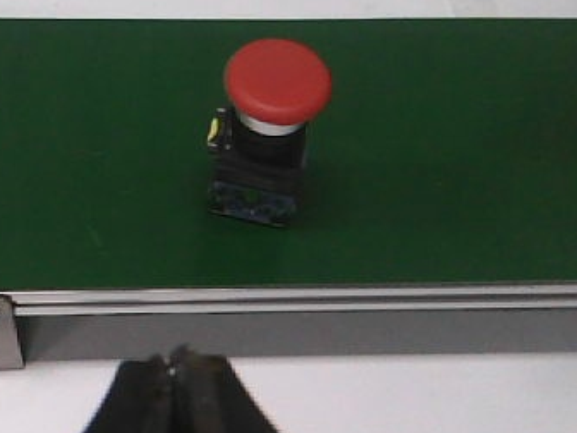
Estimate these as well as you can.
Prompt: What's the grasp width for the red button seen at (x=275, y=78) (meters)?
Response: Probably around 0.037 meters.

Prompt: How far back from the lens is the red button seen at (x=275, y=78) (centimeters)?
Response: The depth is 30.1 centimeters.

